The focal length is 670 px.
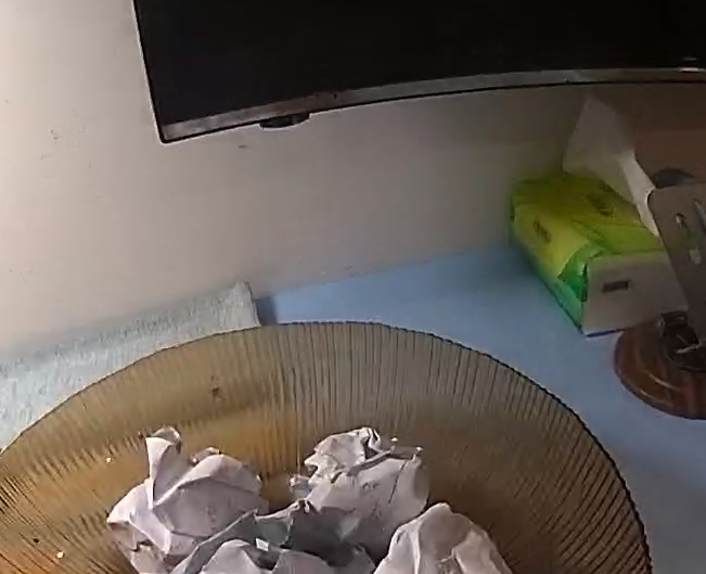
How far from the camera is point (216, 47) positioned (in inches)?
11.70

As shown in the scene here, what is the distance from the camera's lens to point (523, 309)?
1.422 feet

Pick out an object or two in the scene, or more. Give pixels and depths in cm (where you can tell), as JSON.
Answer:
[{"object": "amber ribbed glass bowl", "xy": [36, 486]}, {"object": "tissue box", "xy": [579, 245], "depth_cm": 39.2}, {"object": "phone stand", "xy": [696, 333]}]

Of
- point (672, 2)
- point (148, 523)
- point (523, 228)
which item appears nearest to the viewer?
point (148, 523)

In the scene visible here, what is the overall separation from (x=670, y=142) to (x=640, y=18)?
177 mm

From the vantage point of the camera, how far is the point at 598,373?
368 millimetres

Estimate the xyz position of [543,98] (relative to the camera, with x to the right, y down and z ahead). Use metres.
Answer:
(0.134, -0.140, 0.457)

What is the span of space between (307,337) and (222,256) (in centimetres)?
17.8

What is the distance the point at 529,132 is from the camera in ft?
1.537

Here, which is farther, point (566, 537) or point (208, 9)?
point (208, 9)

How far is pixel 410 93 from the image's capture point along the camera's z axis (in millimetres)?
330

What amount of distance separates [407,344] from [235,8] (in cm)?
17.5

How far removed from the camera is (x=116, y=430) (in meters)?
0.287

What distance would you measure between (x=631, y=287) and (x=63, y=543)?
34.3 centimetres

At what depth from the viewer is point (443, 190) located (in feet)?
1.565

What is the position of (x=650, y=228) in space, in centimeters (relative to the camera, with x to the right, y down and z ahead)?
(18.3, -4.2, 38.9)

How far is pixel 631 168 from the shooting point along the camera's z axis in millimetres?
389

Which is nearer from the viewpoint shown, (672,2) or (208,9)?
(208,9)
